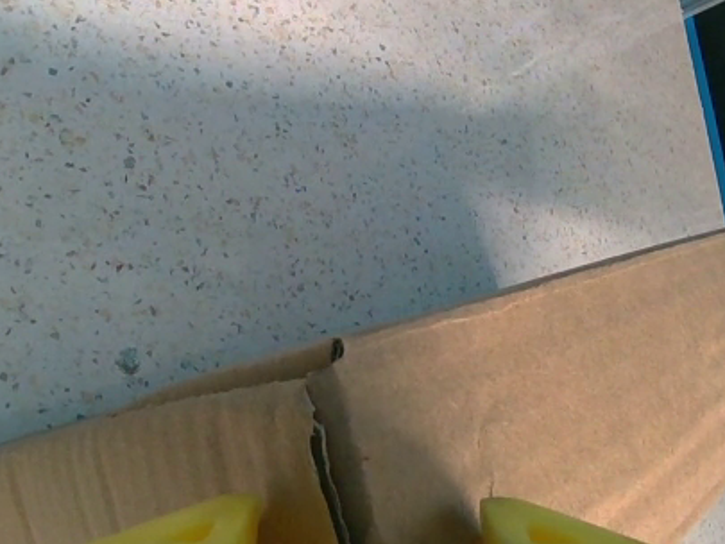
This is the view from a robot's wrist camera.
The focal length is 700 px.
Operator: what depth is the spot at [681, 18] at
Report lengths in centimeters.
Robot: approximately 75.1 cm
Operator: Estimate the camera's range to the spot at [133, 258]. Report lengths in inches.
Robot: approximately 9.6 in
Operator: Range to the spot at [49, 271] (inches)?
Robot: approximately 8.7 in
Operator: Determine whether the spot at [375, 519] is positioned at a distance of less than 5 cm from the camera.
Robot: nope
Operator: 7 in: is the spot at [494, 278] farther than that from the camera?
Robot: yep
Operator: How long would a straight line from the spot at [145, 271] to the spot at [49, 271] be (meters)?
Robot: approximately 0.034 m
